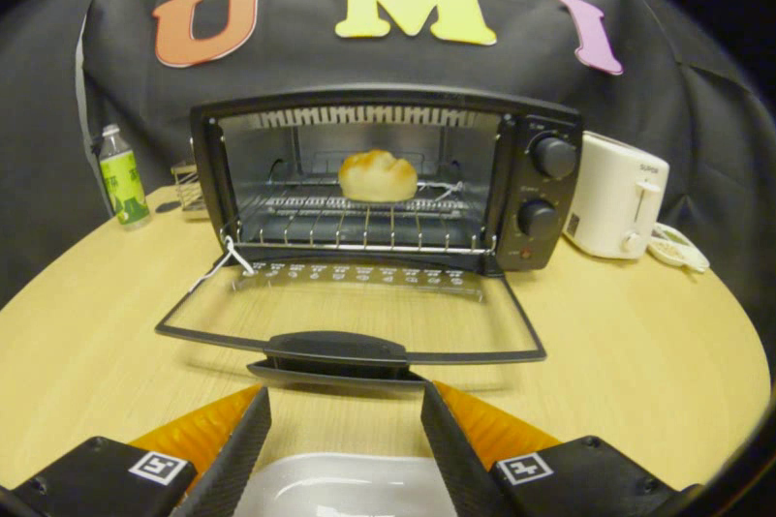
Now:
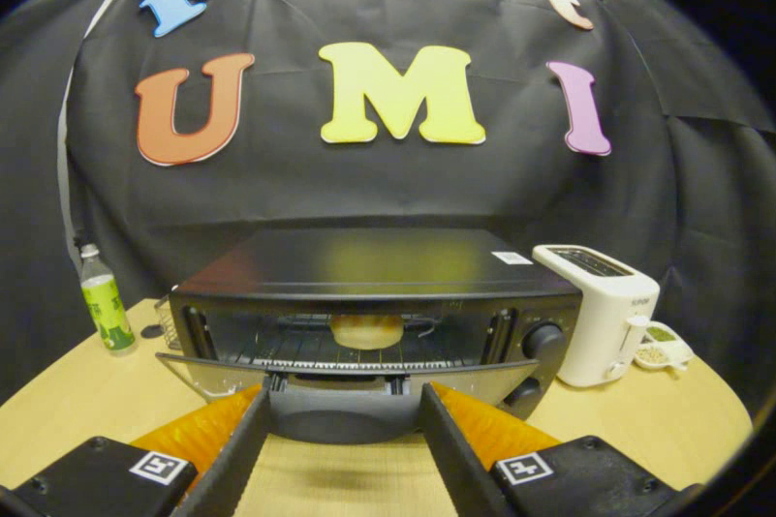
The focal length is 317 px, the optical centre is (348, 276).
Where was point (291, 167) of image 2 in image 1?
[306, 57]
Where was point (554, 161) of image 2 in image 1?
[565, 69]
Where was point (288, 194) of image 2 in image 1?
[303, 80]
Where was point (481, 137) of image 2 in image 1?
[491, 40]
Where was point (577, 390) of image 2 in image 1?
[593, 259]
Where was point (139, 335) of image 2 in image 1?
[155, 211]
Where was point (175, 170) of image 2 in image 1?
[193, 70]
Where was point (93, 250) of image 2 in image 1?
[114, 128]
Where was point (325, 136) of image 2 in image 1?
[340, 31]
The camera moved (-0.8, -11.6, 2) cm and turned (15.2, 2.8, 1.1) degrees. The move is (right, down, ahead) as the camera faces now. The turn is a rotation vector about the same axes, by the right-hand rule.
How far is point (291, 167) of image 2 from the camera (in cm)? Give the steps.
In image 1: (306, 57)
Lens distortion: too large to triangulate
Estimated depth ~ 58.5 cm
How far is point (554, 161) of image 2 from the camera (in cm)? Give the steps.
In image 1: (565, 69)
Lens distortion: too large to triangulate
Estimated depth ~ 56.0 cm
